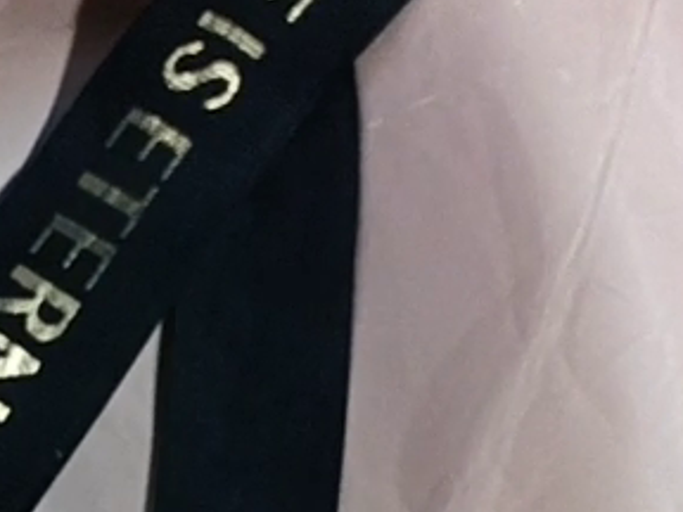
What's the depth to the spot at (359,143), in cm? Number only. 10.9
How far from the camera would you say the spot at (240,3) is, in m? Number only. 0.100
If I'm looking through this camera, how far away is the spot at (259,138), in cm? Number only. 10.2
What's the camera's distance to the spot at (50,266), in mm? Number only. 91
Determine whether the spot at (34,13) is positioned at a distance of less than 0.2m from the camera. yes
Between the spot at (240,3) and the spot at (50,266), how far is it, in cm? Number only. 4.1
